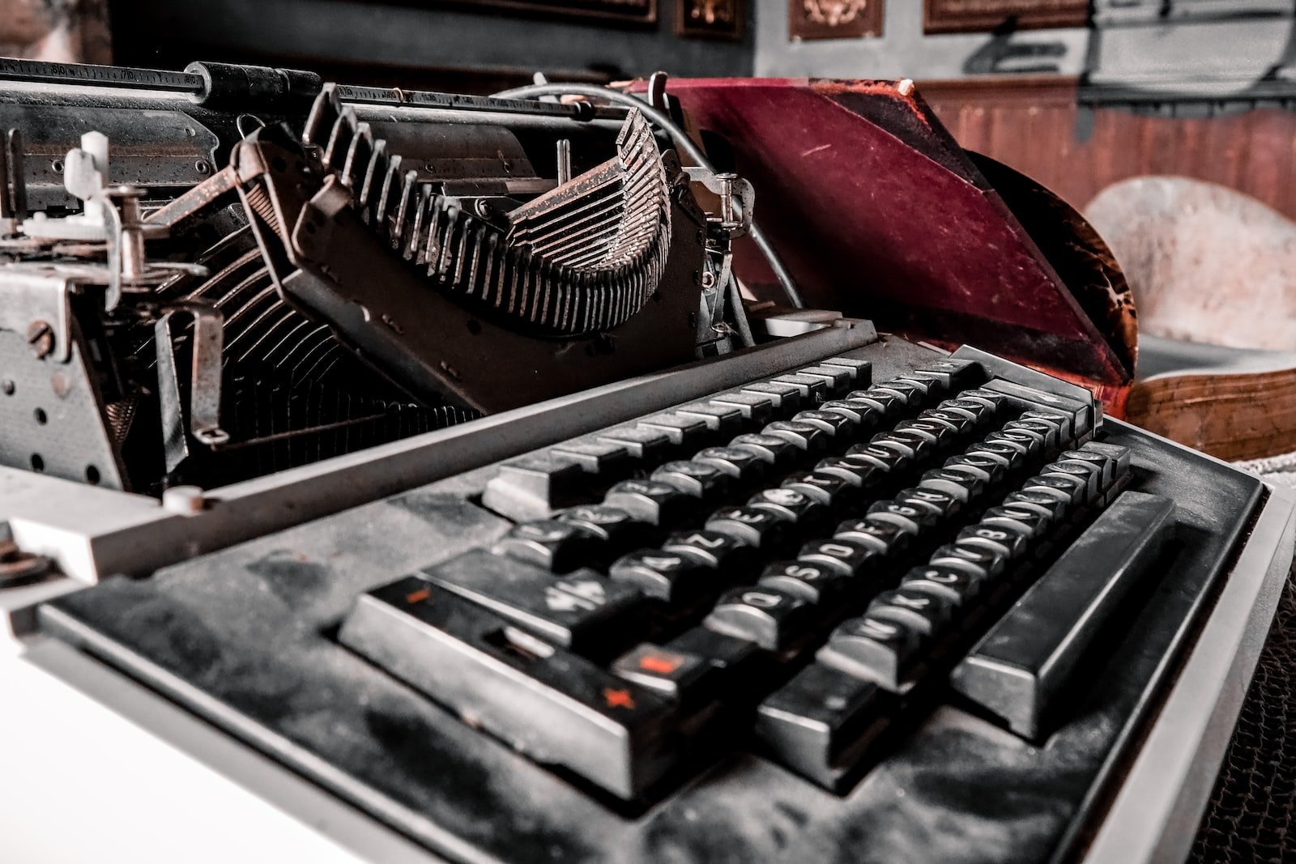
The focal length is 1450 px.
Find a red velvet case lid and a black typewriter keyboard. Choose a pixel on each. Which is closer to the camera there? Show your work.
Red velvet case lid: at (893, 219), depth ≈ 51.2 cm
Black typewriter keyboard: at (779, 578), depth ≈ 24.5 cm
Depths: 24.5 < 51.2
Closer to the camera: black typewriter keyboard
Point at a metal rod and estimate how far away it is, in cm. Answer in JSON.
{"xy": [679, 142], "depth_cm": 51.4}
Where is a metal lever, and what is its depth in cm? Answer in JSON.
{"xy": [198, 381], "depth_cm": 27.9}
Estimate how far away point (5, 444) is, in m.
0.290
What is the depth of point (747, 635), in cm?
23.1
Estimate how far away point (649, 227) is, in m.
0.385
